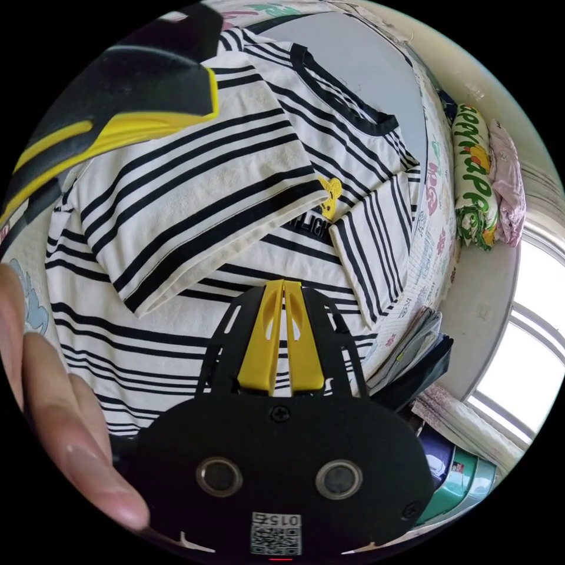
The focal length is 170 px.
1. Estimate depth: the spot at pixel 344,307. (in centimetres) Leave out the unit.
31.3
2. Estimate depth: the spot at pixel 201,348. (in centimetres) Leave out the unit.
19.8
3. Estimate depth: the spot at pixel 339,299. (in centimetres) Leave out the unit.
29.8
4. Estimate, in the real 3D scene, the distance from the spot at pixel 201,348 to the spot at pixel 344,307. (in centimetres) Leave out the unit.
25.8
